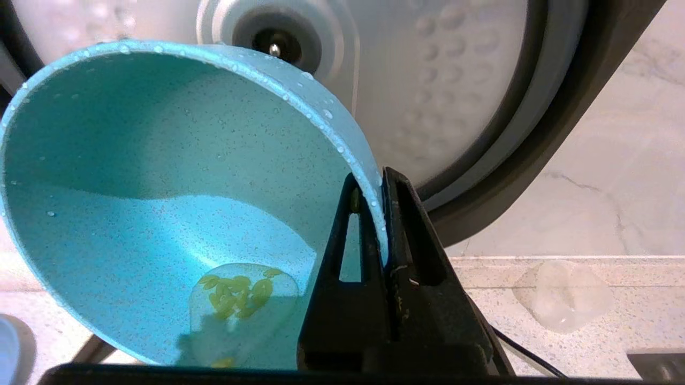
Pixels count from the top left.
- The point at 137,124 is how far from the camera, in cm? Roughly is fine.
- 15 centimeters.
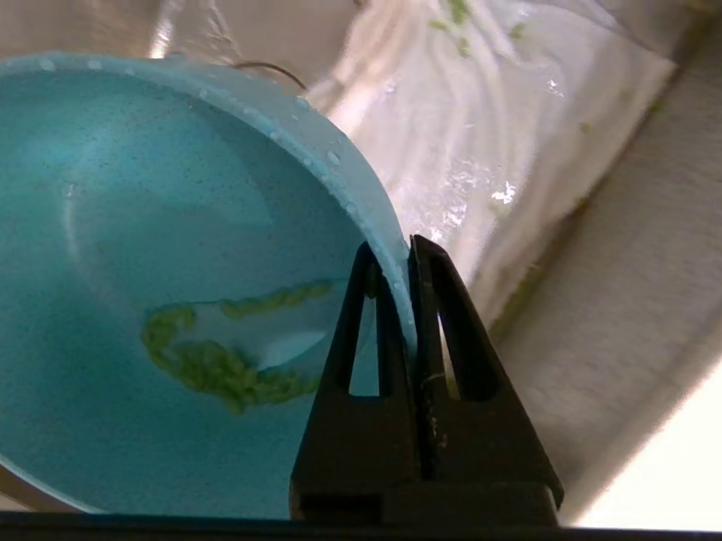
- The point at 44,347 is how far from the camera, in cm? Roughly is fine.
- 15 centimeters.
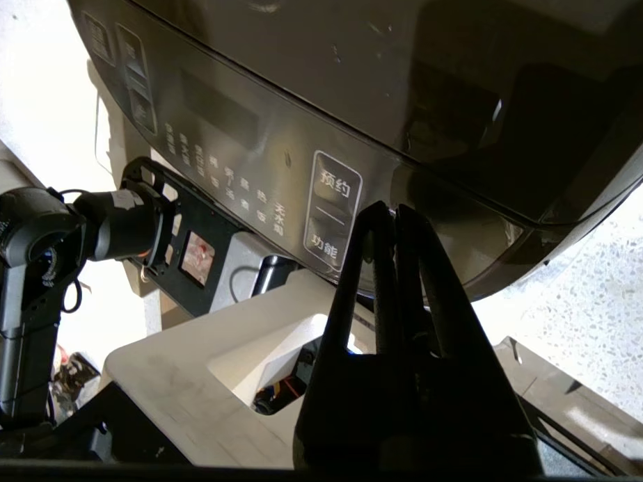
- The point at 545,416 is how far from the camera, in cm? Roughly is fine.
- 37 centimeters.
